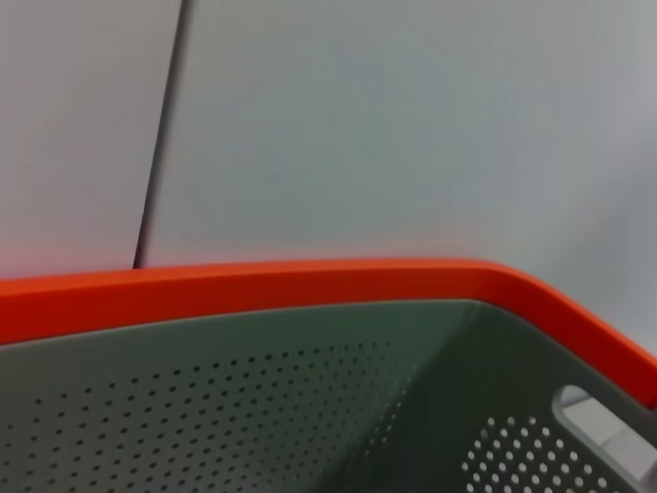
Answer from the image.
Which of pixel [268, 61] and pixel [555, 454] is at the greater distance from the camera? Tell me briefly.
Pixel [555, 454] lies farther out.
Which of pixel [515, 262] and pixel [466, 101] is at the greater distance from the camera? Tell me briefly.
Pixel [515, 262] lies farther out.
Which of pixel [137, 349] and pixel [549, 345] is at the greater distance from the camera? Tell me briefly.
Pixel [549, 345] lies farther out.
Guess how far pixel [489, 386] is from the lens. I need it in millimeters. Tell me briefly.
Pixel [489, 386] sits about 400 millimetres away.
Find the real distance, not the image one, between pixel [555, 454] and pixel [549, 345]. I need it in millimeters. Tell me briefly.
~65 millimetres
